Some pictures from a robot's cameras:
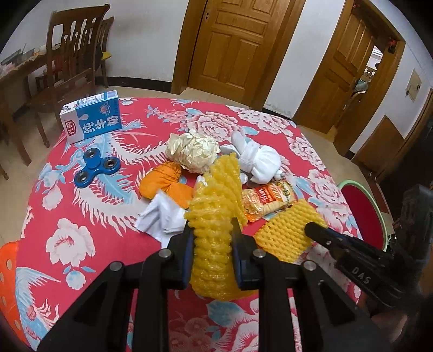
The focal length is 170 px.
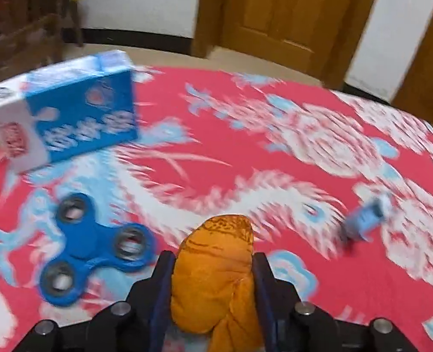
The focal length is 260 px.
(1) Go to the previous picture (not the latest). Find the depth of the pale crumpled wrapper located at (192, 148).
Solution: 18.6 centimetres
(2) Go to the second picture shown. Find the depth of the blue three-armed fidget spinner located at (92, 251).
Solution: 12.6 centimetres
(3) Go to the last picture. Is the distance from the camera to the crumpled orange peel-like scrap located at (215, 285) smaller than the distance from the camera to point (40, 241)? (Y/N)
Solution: Y
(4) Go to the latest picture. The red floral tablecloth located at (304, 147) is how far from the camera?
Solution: 22.5 centimetres
